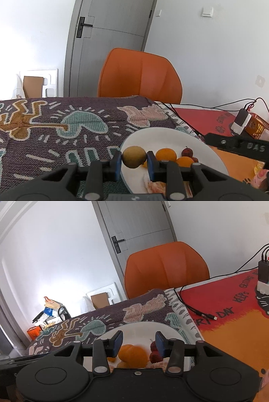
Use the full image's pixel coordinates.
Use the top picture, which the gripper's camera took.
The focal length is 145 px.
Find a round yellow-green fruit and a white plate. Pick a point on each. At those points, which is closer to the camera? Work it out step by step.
Round yellow-green fruit: pixel (134, 157), depth ≈ 13.1 cm
White plate: pixel (162, 138), depth ≈ 29.4 cm
Depths: 13.1 < 29.4
Answer: round yellow-green fruit
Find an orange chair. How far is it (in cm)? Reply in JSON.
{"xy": [139, 76], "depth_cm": 75.1}
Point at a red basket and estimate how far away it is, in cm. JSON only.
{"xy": [257, 124], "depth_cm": 47.7}
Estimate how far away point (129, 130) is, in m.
0.330
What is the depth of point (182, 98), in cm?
110.8
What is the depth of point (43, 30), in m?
1.035
